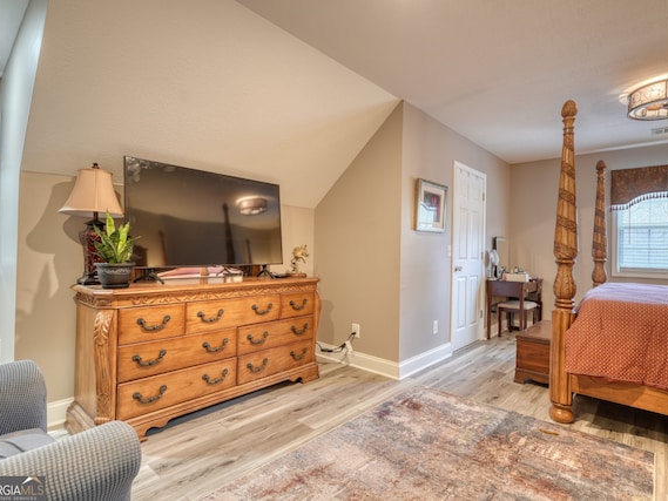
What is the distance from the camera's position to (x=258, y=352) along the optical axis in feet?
8.42

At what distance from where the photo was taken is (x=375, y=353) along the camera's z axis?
3.14m

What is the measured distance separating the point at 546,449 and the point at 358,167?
8.27ft

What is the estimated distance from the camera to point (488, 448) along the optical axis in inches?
75.2

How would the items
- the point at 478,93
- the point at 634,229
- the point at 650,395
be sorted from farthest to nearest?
the point at 634,229, the point at 478,93, the point at 650,395

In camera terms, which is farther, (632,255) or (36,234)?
(632,255)

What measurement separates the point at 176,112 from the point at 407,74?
5.32 ft

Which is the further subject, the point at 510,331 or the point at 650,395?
the point at 510,331

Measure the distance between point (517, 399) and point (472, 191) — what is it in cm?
234

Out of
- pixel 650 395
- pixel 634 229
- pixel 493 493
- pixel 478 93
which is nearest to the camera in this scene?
pixel 493 493

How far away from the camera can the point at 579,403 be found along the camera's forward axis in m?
2.56

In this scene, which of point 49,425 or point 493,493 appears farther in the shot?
point 49,425

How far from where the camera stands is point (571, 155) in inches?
88.7

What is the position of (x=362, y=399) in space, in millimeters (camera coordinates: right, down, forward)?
(207, 1083, 2568)

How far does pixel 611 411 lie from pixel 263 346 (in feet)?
8.22

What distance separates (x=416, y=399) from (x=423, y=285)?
1.05 meters

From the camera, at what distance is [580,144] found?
409 centimetres

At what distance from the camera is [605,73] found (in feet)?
8.13

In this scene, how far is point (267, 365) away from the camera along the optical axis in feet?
8.58

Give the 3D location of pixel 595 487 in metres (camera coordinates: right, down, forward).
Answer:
(1.21, 1.10, 1.60)

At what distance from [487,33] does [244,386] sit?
108 inches

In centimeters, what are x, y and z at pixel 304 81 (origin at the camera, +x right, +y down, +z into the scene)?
(-20, -119, 250)

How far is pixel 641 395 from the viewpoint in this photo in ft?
6.56
